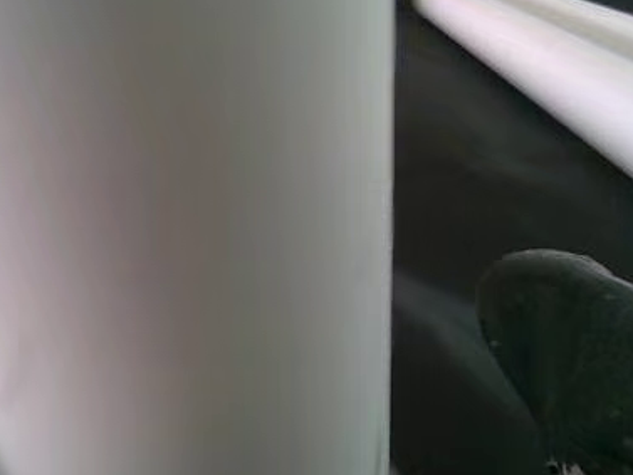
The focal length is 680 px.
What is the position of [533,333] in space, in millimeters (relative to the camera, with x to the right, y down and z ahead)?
(26, 12, 88)

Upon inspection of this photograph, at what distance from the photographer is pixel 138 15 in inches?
2.50

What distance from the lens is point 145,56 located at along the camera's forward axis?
0.209 feet

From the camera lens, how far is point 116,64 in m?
0.06

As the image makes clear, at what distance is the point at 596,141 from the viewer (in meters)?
0.30

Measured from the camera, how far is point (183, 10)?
6.7cm

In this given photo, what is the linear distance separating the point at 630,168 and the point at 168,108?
0.25 m

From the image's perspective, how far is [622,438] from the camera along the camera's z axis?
0.227ft

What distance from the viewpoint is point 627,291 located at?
82mm

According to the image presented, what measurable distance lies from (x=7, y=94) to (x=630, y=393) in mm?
67

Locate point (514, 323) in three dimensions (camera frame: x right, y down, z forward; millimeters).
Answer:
(26, 11, 93)

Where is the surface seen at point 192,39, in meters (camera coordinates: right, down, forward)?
(-0.013, -0.020, 0.068)

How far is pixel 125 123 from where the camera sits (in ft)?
0.21

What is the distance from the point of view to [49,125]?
0.06m
